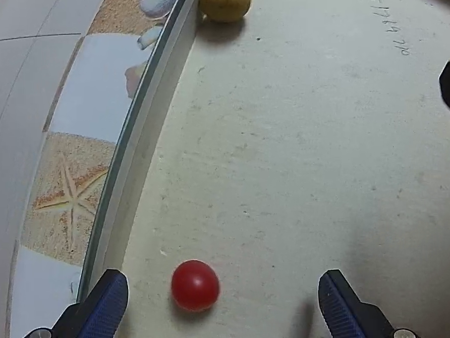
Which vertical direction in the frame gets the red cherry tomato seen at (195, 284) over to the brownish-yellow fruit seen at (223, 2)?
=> up
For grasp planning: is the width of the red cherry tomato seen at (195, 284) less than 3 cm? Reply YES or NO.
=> YES.
